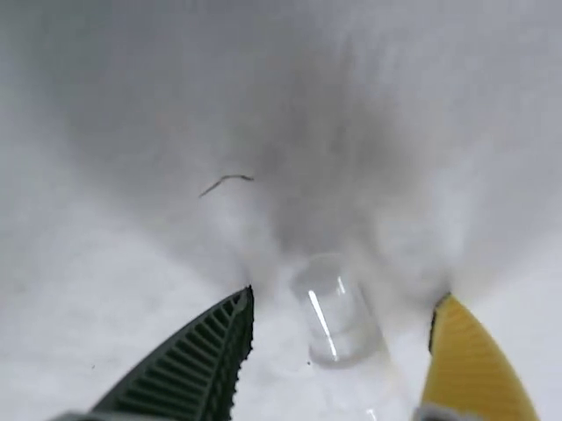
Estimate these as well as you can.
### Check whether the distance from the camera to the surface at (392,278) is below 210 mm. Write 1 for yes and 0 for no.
1

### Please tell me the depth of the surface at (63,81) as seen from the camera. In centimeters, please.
9.8

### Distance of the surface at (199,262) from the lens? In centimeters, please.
12.2

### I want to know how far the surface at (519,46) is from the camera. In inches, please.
3.5

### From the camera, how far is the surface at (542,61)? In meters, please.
0.090

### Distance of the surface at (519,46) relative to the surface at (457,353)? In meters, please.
0.072

